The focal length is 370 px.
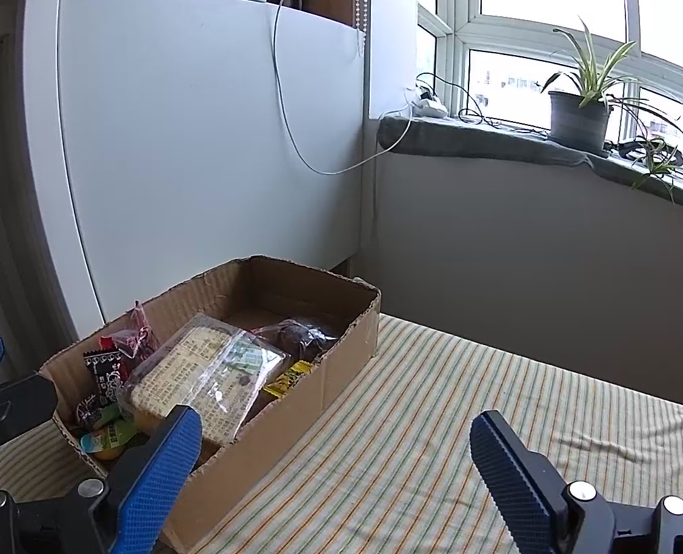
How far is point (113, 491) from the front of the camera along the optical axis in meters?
0.062

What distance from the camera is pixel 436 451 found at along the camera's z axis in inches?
9.62

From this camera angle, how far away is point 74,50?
0.792ft

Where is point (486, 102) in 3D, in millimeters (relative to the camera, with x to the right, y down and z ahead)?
(564, -691, 1268)

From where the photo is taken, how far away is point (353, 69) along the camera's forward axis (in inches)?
26.72

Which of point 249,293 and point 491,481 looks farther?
point 249,293

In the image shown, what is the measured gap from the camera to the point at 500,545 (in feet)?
0.561

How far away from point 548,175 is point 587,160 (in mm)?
86

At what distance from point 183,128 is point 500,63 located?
4.259ft

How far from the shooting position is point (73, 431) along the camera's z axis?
20.6cm

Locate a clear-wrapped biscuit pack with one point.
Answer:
(204,376)

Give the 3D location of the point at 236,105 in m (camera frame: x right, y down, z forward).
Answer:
(-0.141, -0.239, 0.462)

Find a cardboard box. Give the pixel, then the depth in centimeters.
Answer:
(325,370), 25.0 centimeters

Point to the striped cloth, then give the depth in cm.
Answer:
(453, 504), 20.3 cm

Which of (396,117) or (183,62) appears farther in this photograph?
(396,117)

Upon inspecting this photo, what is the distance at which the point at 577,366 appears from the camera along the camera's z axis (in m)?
0.691

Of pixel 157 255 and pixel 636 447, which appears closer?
pixel 636 447

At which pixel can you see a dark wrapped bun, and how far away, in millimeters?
(304, 334), 313 millimeters

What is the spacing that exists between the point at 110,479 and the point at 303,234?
63.7 cm

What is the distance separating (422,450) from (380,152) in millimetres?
656

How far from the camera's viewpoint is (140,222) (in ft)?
1.255

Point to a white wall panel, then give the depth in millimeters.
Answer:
(210, 140), 443 millimeters
